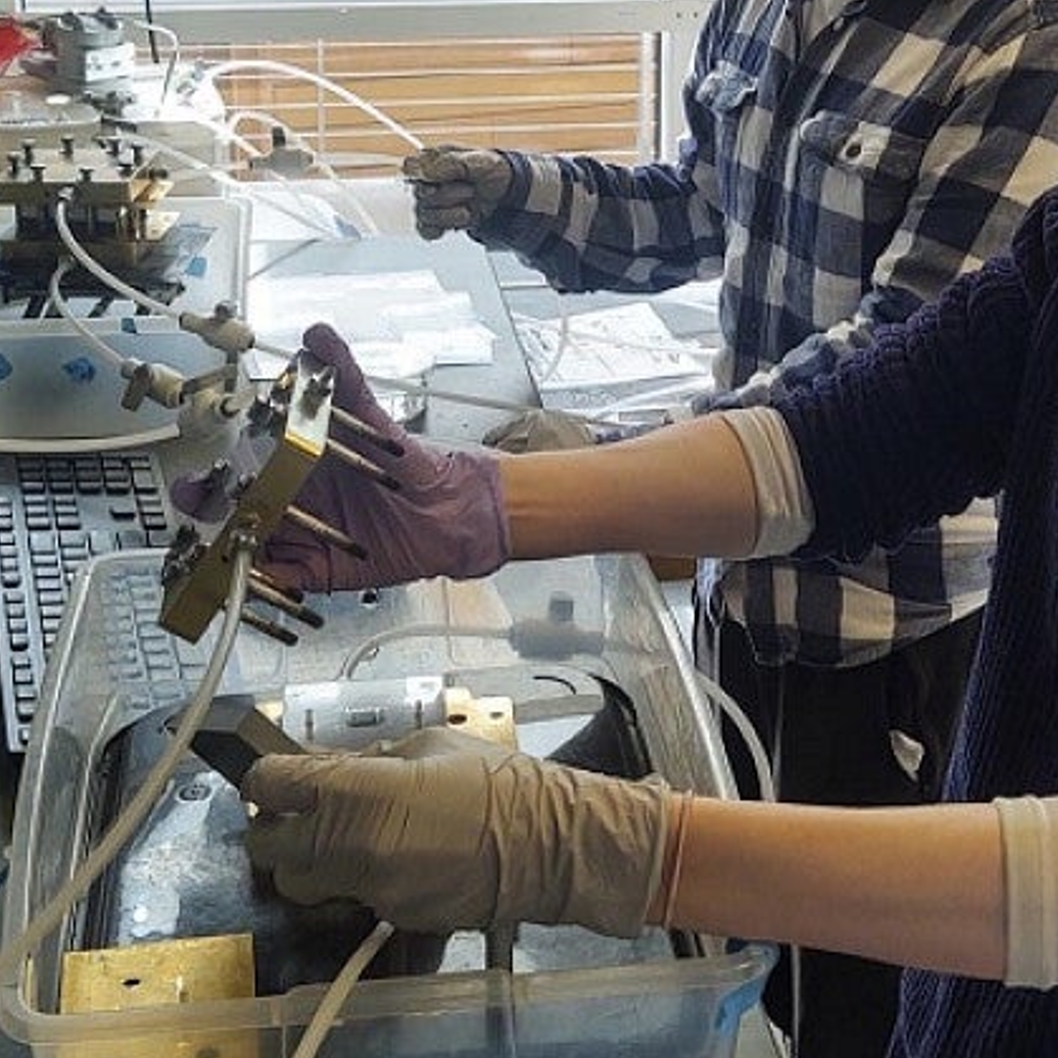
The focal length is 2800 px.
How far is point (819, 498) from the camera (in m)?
1.35
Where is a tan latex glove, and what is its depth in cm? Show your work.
Position in the image: (463, 834)
Edges: (258, 814), (665, 854)
Size in pixels = √((665 − 258)² + (854 − 814)²) = 409 px
Actual size ≈ 15.3 cm
Distance = focal length × actual size ÷ size in pixels = 2800 × 15.3 ÷ 409 = 104.7 cm
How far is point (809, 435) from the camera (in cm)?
135.3
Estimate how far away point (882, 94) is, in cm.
169.1
